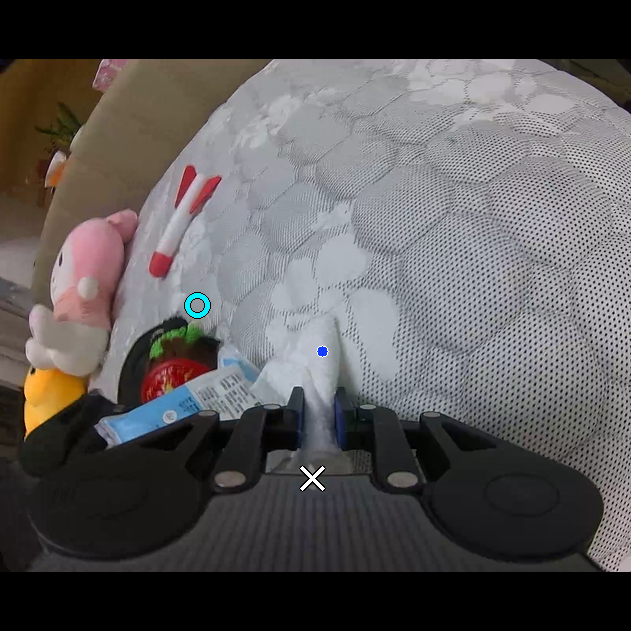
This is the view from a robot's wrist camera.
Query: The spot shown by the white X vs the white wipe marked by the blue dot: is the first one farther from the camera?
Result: no
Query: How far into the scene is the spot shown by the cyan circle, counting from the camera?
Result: 31.7 centimeters
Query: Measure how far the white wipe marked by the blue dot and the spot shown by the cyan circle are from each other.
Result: 21.8 centimeters
